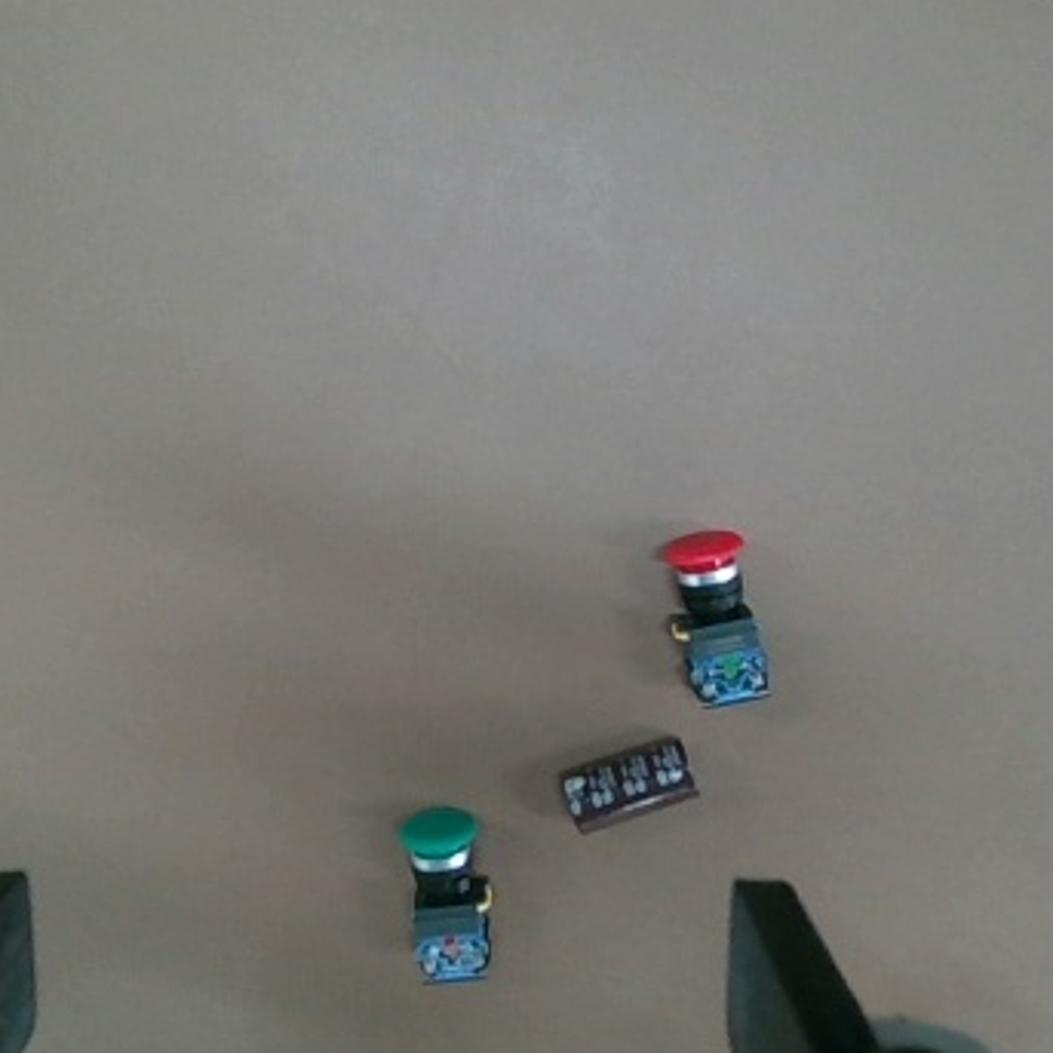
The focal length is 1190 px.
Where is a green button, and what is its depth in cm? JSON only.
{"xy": [440, 833], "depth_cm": 57.7}
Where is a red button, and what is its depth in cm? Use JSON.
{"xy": [704, 551], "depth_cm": 55.5}
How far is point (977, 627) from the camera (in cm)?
57.7
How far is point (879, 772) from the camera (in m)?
0.586
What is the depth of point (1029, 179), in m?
0.552
